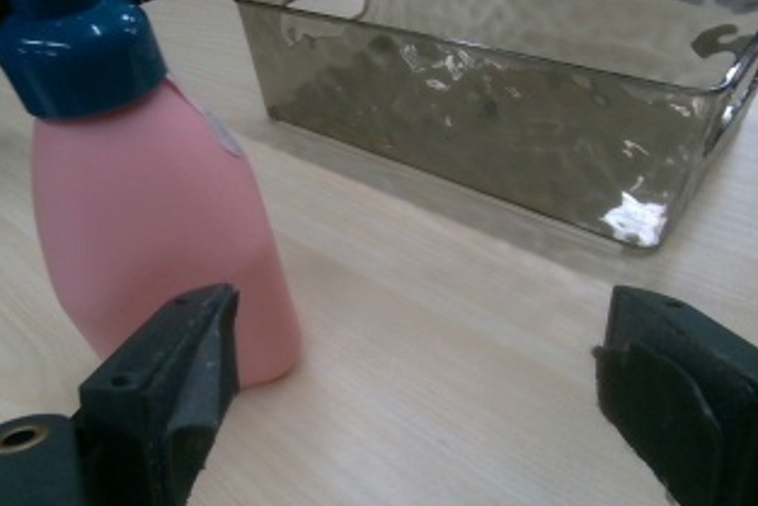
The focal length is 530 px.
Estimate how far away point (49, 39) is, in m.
0.122
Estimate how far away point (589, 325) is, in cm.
21.1
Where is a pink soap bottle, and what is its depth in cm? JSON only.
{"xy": [151, 216], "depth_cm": 14.3}
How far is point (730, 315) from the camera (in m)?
0.207
